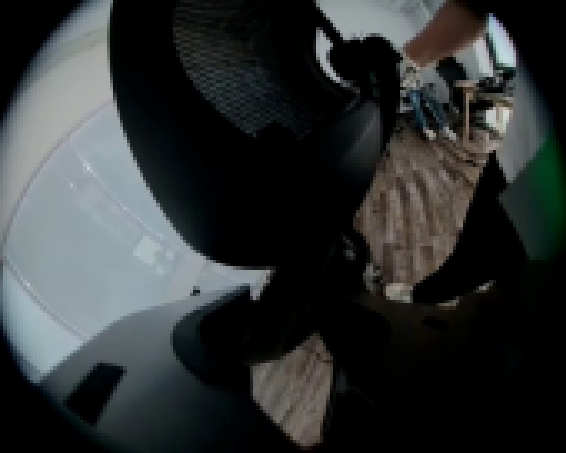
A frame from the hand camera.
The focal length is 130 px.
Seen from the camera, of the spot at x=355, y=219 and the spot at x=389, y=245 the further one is the spot at x=355, y=219.
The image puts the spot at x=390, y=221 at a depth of 1005 mm.
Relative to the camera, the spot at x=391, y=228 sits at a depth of 966 mm.
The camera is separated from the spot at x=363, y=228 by 1139 mm.
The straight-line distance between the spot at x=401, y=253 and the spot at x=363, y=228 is 406 mm.
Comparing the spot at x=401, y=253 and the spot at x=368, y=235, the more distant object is the spot at x=368, y=235.
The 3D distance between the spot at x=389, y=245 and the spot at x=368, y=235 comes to 207 mm.
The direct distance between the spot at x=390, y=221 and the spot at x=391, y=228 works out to 78 mm.
